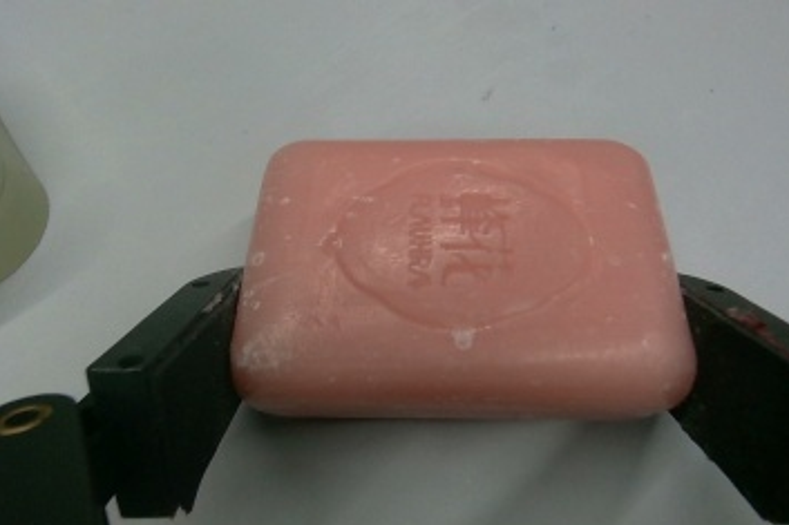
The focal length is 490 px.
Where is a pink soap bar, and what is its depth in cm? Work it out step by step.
Location: (461, 289)
Edge pixels: (244, 279), (676, 279)
Apparent span = 676 - 244 = 432 px
Actual span ~ 6.9 cm
Depth = focal length * actual span / apparent span = 490 * 6.9 / 432 = 7.8 cm
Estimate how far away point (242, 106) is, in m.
0.139
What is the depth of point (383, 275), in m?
0.075
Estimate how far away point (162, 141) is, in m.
0.133
